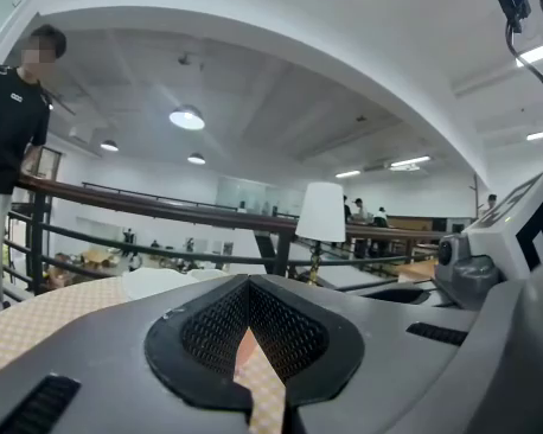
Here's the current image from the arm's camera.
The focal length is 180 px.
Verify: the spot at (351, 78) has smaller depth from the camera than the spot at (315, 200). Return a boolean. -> False
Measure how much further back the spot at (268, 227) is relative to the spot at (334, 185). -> 33.5 cm.
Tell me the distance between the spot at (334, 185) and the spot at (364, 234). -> 72.9 cm.
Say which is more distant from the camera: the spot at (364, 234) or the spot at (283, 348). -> The spot at (364, 234).
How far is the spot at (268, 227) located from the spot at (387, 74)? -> 164.9 cm.
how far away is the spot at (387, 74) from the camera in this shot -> 115.5 cm.
